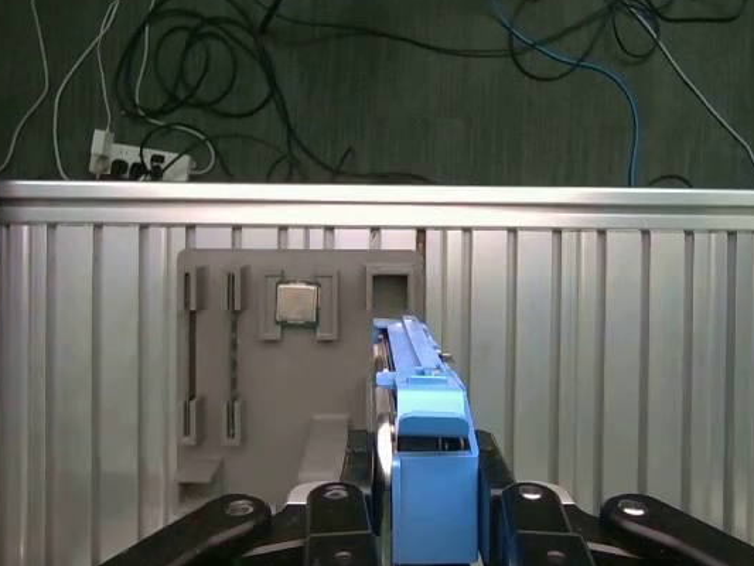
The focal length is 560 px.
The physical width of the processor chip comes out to 34 mm.
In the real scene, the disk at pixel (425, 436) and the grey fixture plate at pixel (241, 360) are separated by 367 mm, point to point.
